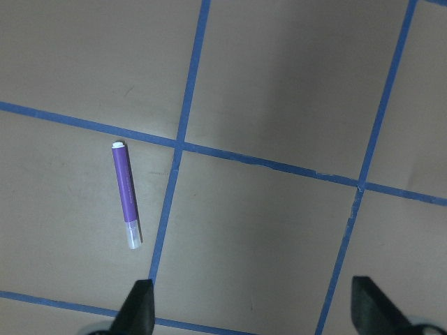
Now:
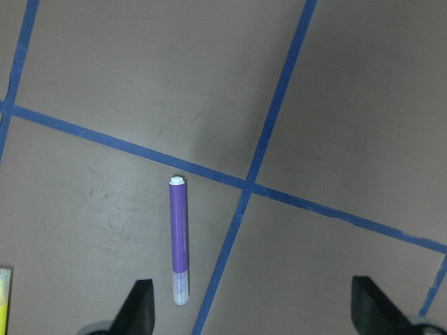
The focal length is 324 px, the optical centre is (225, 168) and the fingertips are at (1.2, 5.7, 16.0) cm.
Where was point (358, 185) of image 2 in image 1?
[272, 136]
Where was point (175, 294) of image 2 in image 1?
[129, 240]
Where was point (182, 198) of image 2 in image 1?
[124, 159]
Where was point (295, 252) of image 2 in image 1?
[227, 197]
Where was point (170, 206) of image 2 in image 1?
[114, 167]
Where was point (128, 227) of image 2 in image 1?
[84, 188]
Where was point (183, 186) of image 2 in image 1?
[123, 149]
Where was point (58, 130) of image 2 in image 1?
[17, 113]
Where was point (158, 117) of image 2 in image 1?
[97, 95]
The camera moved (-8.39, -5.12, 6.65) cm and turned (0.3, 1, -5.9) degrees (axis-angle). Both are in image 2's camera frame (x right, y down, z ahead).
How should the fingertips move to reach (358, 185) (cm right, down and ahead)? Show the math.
In image 1: (272, 136)
Lens distortion: small
Corrected for the turn = (272, 136) rotated by (-0.3, -1, 5.9) degrees = (269, 142)
Shift in x = 269 - 358 = -89 px
Pixels from centre = 269 - 225 = 44 px
Depth = (focal length × move right - pixels from centre × move ahead) / shift = (324 × (-8.39) - 44 × 6.65) / (-89) = (-2718.36 - 292.6) / (-89) = -3010.96 / (-89) = 33.8 cm
Right of the camera = (x - centre x) × depth / focal length = (358 - 225) × 33.8 / 324 = 13.9 cm
Down from the camera = (y - centre y) × depth / focal length = (185 - 168) × 33.8 / 324 = 1.8 cm
Offset = (right, down, depth) - fingertips = (13.9, 1.8, 33.8) - (1.2, 5.7, 16.0) = (12.7, -3.9, 17.8) cm
Between the fingers? no
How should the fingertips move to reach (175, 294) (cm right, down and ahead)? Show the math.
In image 1: (129, 240)
Lens distortion: small
Corrected for the turn = (129, 240) rotated by (-0.3, -1, 5.9) degrees = (116, 232)
Shift in y = 232 - 294 = -62 px
Pixels from centre = 232 - 168 = 64 px
Depth = (focal length × move down - pixels from centre × move ahead) / shift = (324 × (-5.12) - 64 × 6.65) / (-62) = (-1658.88 - 425.6) / (-62) = -2084.48 / (-62) = 33.6 cm
Right of the camera = (x - centre x) × depth / focal length = (175 - 225) × 33.6 / 324 = -5.2 cm
Down from the camera = (y - centre y) × depth / focal length = (294 - 168) × 33.6 / 324 = 13.1 cm
Offset = (right, down, depth) - fingertips = (-5.2, 13.1, 33.6) - (1.2, 5.7, 16.0) = (-6.4, 7.4, 17.6) cm
Between the fingers? no
